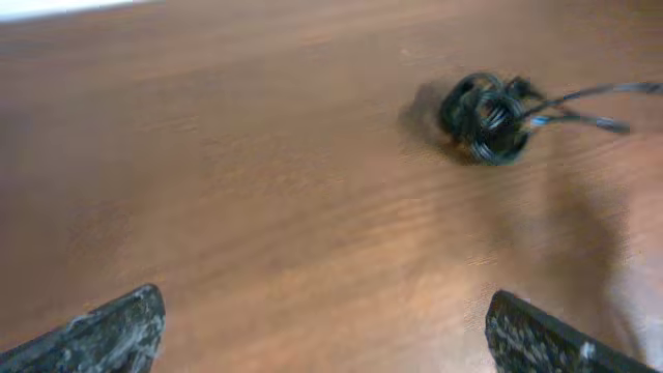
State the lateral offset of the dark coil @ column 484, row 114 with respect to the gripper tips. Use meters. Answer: Measured left/right from the fingertips, the dark coil @ column 484, row 114 sits 0.165 m to the right.
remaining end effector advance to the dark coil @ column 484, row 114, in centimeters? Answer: For the fingertips to be even with the dark coil @ column 484, row 114, the arm must advance 29.0 cm.
